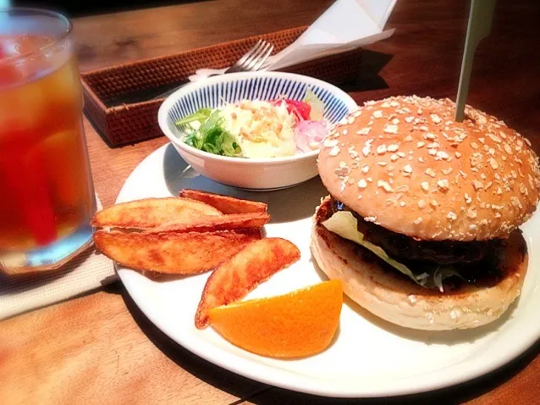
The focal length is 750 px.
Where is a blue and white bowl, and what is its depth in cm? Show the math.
Position in the image: (239, 92)
Edge pixels: (162, 130), (355, 108)
Size in the image = sqrt((355 - 162)^2 + (130 - 108)^2) = 194 px
Real size: about 12.7 cm
Depth = focal length * real size / size in the image = 750 * 12.7 / 194 = 49.1 cm
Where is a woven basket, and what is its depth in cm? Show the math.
Position in the image: (176, 72)
Edge pixels: (85, 105), (359, 52)
Size in the image = sqrt((359 - 85)^2 + (105 - 52)^2) = 279 px
Real size: about 20.3 cm
Depth = focal length * real size / size in the image = 750 * 20.3 / 279 = 54.6 cm
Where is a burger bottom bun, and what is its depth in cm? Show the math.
Position in the image: (411, 295)
Edge pixels: (318, 264), (511, 302)
Size in the image = sqrt((511 - 318)^2 + (302 - 264)^2) = 197 px
Real size: about 9.9 cm
Depth = focal length * real size / size in the image = 750 * 9.9 / 197 = 37.7 cm
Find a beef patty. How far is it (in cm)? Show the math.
Position in the image: (421, 246)
Edge pixels: (333, 210), (495, 249)
Size in the image = sqrt((495 - 333)^2 + (249 - 210)^2) = 167 px
Real size: about 8.5 cm
Depth = focal length * real size / size in the image = 750 * 8.5 / 167 = 38.2 cm
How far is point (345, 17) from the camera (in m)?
0.62
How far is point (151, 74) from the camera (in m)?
0.55
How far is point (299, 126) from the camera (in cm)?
48.5
